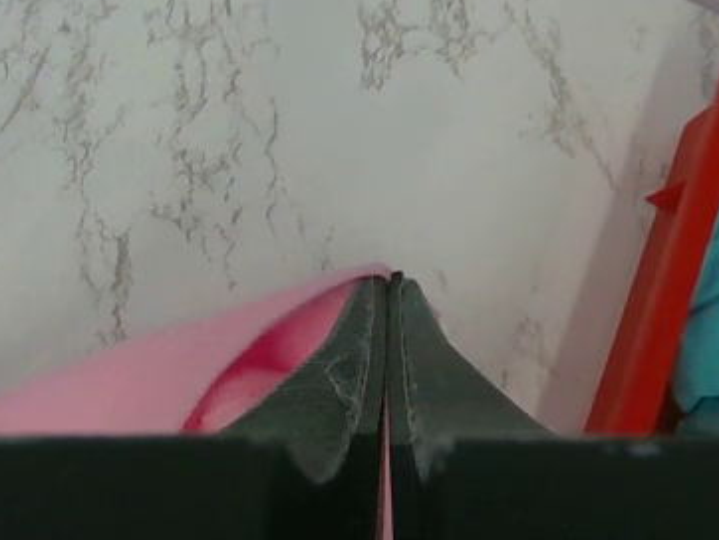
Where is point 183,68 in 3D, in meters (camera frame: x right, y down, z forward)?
(-0.088, -0.101, 0.385)

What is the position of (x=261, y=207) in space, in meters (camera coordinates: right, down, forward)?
(-0.048, -0.031, 0.380)

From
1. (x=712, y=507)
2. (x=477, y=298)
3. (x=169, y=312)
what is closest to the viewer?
(x=712, y=507)

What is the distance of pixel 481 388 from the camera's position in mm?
95

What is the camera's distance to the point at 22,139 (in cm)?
36.8

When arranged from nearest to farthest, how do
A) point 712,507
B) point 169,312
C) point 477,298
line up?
point 712,507
point 169,312
point 477,298

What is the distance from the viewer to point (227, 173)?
1.248 ft

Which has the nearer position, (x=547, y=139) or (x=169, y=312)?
(x=169, y=312)

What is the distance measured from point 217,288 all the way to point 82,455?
340 millimetres

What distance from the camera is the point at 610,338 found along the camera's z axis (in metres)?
0.397

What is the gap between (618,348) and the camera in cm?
38.8

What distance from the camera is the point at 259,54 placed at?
0.392 metres

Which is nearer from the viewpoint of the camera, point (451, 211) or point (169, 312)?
point (169, 312)

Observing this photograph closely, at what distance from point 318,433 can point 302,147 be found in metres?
0.317

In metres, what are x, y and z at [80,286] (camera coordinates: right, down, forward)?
(-0.127, 0.007, 0.362)

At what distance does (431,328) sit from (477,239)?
0.927 ft

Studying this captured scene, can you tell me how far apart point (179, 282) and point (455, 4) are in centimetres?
20.9

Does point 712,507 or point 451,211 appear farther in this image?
point 451,211

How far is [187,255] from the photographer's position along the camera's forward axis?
0.371 meters

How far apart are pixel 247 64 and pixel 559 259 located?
0.189m

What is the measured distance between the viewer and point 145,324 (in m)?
0.364

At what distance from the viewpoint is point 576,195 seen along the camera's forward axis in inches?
16.01

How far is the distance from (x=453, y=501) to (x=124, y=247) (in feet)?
1.159
